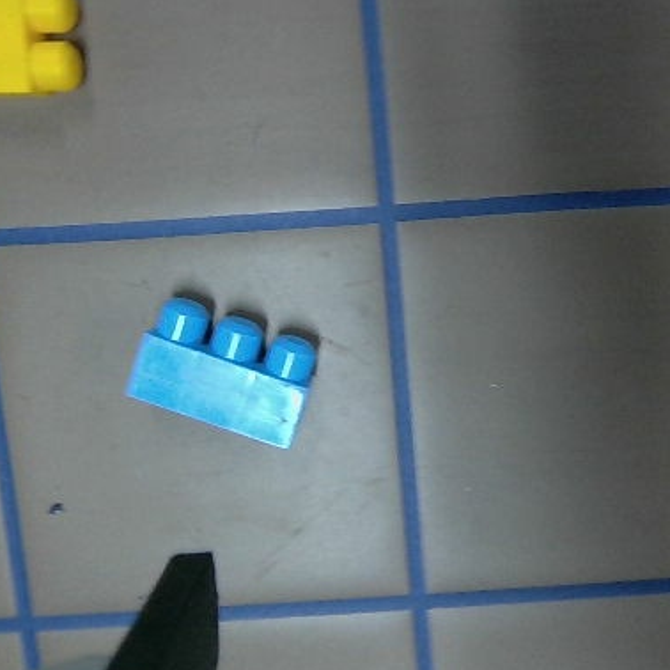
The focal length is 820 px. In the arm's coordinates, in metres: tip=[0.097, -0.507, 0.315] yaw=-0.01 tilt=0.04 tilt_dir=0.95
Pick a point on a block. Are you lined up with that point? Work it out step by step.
Block: at (204, 380)
Where the gripper would land: (423, 320)
Error right in the picture ~ -0.124 m
Error up in the picture ~ -0.025 m
Picture right, in the arm's axes = (cos(yaw), sin(yaw)) = (cos(-0.01), sin(-0.01)) = (1.000, -0.010)
Picture up, in the arm's axes = (-sin(yaw), cos(yaw)) = (0.010, 1.000)
Move = error right * picture right + error up * picture up = -0.124 * (1.000, -0.010) + (-0.025) * (0.010, 1.000) = (-0.124, -0.024) m
Target = tip + move = (0.097, -0.507) + (-0.124, -0.024) = (-0.027, -0.531) m
Distance to move = sqrt((-0.124)**2 + (-0.024)**2) = 0.126 m
Lined up (within 0.02 m)? 0.126 >= 0.02, so no
